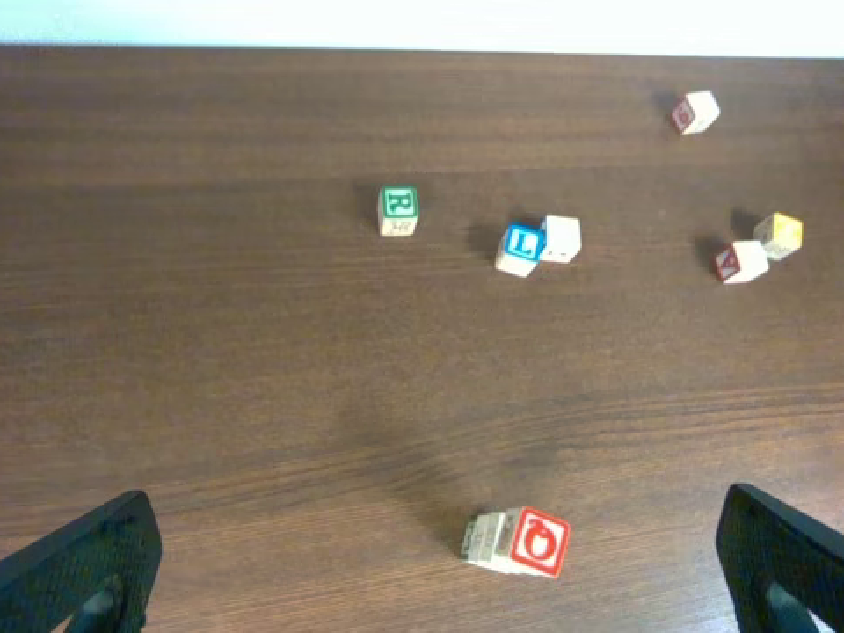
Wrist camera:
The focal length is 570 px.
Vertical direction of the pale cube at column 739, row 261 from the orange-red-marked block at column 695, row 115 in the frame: down
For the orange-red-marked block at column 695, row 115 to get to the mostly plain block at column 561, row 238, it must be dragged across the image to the left.
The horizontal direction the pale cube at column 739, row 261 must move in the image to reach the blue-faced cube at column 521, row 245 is left.
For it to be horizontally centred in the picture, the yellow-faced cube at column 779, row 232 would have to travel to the left.
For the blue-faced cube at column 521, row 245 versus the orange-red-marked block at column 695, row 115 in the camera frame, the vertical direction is down.
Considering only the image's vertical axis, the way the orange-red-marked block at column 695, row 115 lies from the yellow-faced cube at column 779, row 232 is up.
